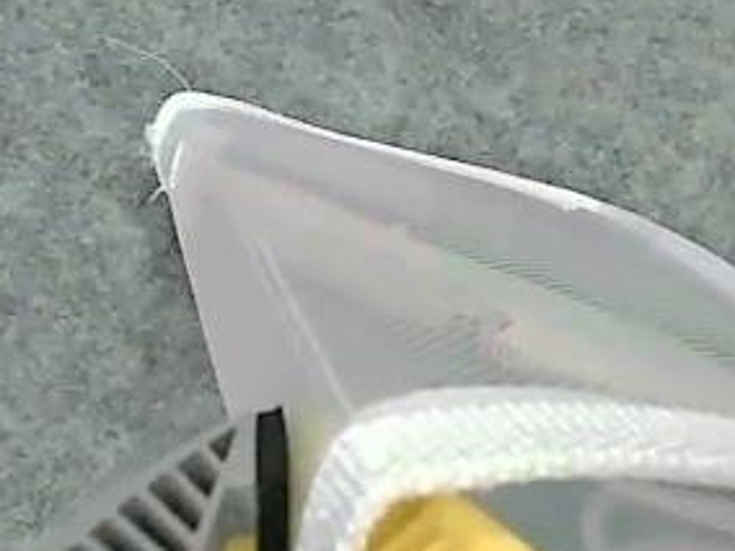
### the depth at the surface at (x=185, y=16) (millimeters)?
310

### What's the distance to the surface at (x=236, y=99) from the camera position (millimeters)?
309

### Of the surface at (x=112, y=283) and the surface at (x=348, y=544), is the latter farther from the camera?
No.

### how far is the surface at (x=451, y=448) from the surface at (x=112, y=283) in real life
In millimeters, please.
191

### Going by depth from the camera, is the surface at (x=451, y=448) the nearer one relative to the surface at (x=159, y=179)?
Yes.

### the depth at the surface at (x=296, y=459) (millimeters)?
126

